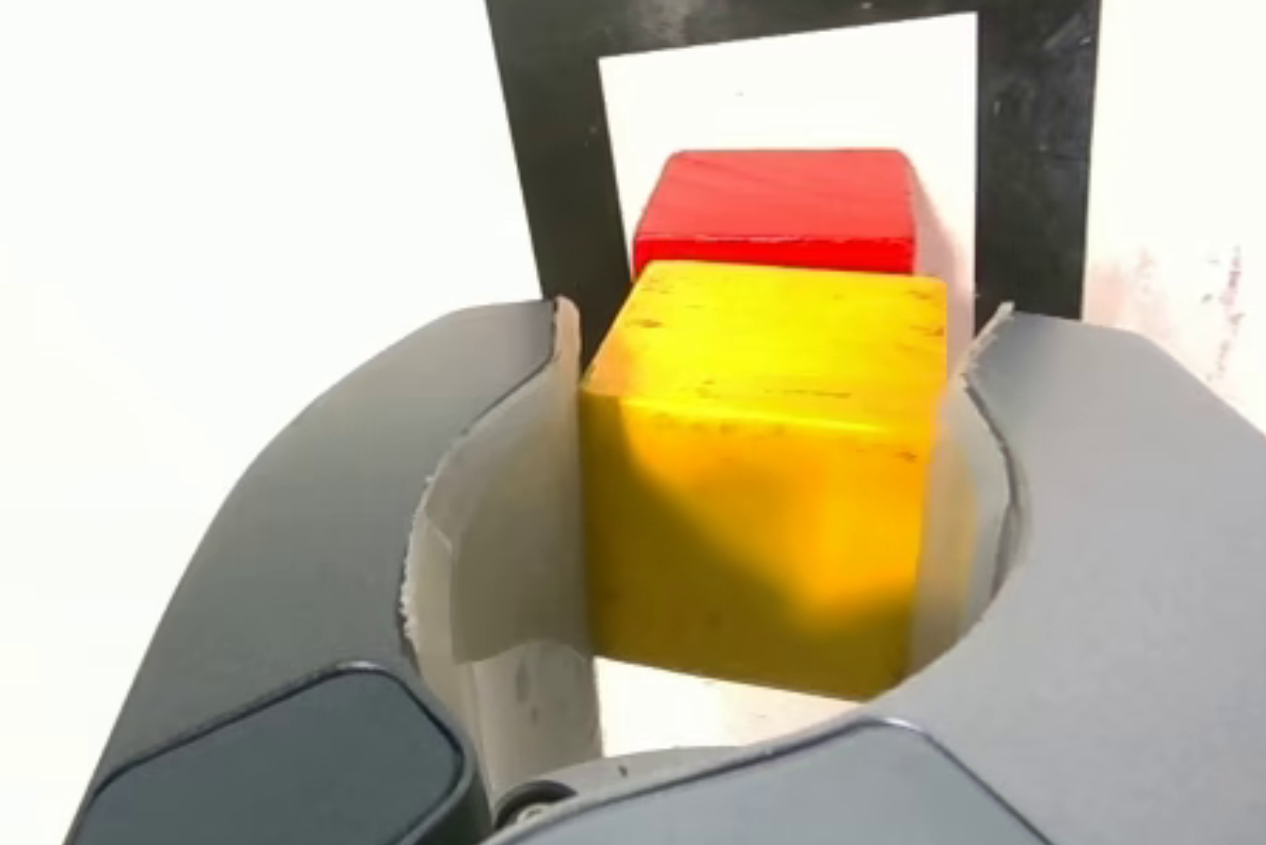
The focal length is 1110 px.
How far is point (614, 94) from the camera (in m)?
0.191
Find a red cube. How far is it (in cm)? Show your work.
Position in the image: (775, 213)
Edge pixels: (642, 210), (917, 210)
Size in the image = 917 - 642 = 275 px
True size: about 4.0 cm
Depth = focal length * true size / size in the image = 1110 * 4.0 / 275 = 16.1 cm
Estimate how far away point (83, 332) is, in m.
0.241
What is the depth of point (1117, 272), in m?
0.188
